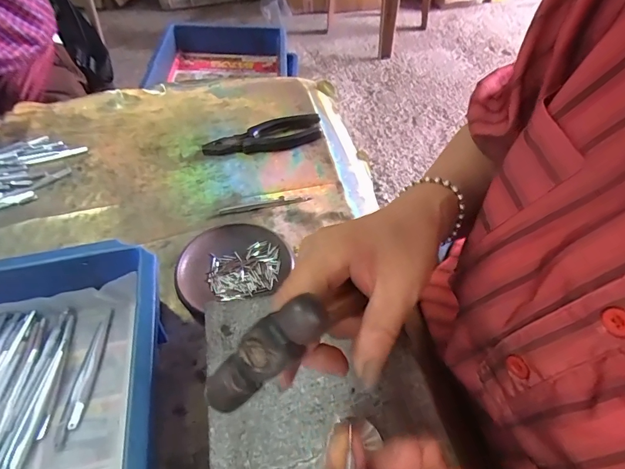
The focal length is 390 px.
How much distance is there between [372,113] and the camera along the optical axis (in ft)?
4.974

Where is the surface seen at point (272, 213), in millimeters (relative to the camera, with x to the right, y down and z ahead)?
(-46, -24, 449)

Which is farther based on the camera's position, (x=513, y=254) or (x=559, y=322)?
(x=513, y=254)

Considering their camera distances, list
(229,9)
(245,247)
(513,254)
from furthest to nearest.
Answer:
1. (229,9)
2. (245,247)
3. (513,254)

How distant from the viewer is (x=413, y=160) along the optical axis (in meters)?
1.347

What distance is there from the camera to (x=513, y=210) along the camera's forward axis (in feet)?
0.743

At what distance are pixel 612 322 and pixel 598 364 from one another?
0.065 ft

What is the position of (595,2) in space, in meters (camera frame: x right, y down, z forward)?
(0.155, -0.127, 0.211)

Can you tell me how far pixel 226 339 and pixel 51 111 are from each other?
52.4 cm

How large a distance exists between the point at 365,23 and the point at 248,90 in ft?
5.649

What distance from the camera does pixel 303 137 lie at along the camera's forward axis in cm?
52.3

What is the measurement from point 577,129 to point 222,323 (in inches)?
10.27

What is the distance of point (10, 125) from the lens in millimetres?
567

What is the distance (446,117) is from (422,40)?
0.644 metres

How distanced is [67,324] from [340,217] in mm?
290

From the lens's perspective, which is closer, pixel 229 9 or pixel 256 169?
pixel 256 169

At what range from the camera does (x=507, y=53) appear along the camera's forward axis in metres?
1.809

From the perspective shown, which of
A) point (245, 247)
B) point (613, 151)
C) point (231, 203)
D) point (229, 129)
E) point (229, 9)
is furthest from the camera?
point (229, 9)

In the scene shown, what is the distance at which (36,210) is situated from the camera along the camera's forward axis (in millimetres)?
463

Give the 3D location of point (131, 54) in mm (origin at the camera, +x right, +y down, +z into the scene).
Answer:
(-960, -957, 2050)

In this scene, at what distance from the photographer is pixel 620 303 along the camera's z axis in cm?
17.0

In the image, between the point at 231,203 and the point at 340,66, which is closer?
the point at 231,203

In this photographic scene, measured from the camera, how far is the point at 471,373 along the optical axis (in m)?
0.257
